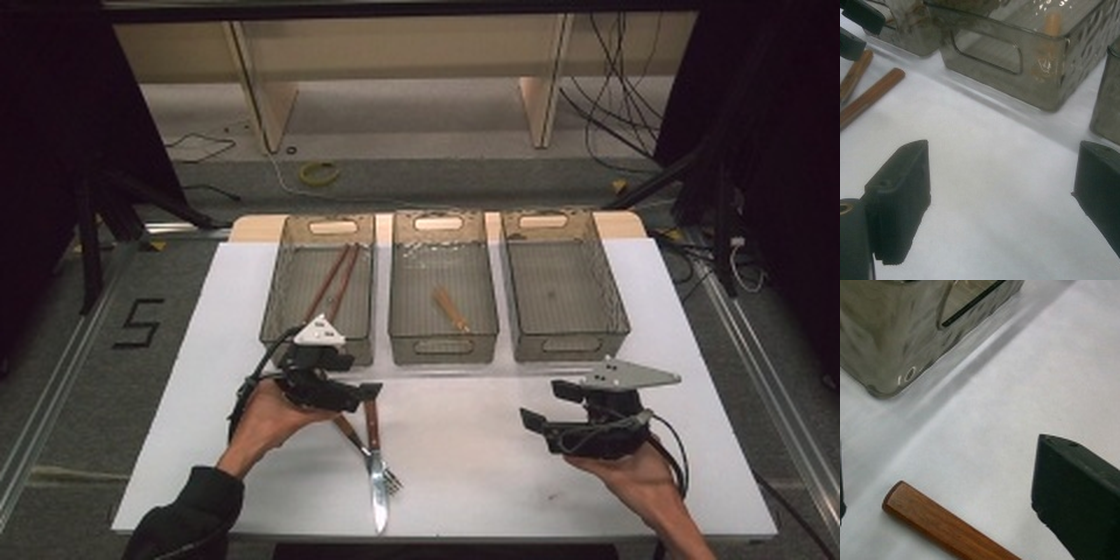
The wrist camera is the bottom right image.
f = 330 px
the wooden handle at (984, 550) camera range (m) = 0.139
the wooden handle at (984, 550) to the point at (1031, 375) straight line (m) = 0.115
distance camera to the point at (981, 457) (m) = 0.173
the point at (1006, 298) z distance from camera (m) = 0.237
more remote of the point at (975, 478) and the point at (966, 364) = point at (966, 364)
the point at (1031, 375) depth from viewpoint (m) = 0.214
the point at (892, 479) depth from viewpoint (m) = 0.152
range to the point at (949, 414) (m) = 0.181
